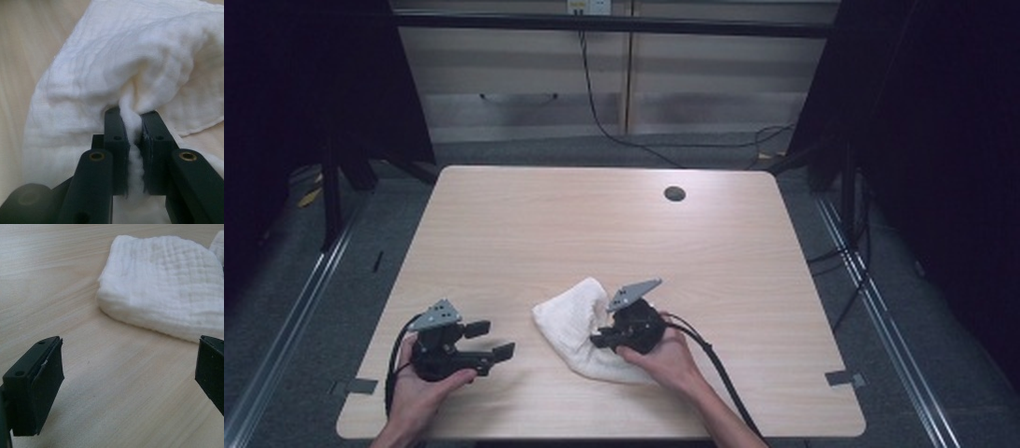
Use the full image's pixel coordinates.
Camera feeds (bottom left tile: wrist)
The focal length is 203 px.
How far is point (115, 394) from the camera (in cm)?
13.3
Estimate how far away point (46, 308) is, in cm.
16.2
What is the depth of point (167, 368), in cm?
15.6
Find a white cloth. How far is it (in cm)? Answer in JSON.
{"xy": [173, 294], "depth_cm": 17.7}
